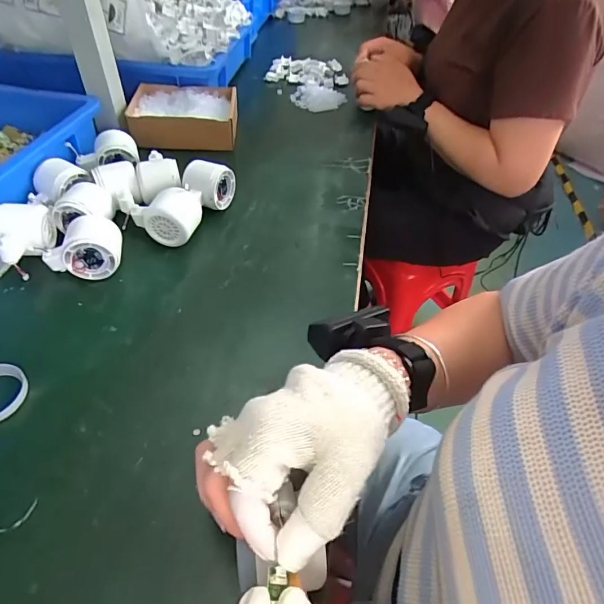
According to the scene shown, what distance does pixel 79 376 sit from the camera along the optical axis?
0.397 metres

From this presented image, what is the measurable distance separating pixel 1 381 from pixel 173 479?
195mm

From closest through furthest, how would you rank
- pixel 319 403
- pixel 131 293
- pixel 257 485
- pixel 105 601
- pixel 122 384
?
pixel 257 485, pixel 319 403, pixel 105 601, pixel 122 384, pixel 131 293

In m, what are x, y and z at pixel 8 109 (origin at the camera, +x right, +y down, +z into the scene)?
(-0.495, -0.324, 0.717)

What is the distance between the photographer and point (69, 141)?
23.87 inches

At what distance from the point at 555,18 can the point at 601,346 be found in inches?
25.20

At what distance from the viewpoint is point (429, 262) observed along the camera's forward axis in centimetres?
99.2

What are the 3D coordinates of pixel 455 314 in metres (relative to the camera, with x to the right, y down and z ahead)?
(0.134, 0.011, 0.373)

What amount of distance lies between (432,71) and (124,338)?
0.742 metres

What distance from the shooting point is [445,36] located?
0.839m

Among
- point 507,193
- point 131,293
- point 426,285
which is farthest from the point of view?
point 426,285

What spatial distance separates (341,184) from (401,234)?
0.325 metres

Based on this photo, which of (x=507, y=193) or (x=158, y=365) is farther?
(x=507, y=193)

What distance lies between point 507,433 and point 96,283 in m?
0.446

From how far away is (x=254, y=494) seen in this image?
0.229 meters

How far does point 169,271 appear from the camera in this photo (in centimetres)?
50.6

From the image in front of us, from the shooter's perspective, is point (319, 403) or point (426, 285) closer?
point (319, 403)

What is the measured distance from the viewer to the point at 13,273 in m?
0.497

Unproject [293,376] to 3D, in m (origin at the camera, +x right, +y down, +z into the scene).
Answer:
(-0.006, 0.049, 0.282)

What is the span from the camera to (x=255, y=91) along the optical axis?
2.937 ft

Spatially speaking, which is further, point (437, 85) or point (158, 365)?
point (437, 85)

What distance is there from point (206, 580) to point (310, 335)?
0.190 m

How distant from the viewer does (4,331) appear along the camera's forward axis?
0.433 m
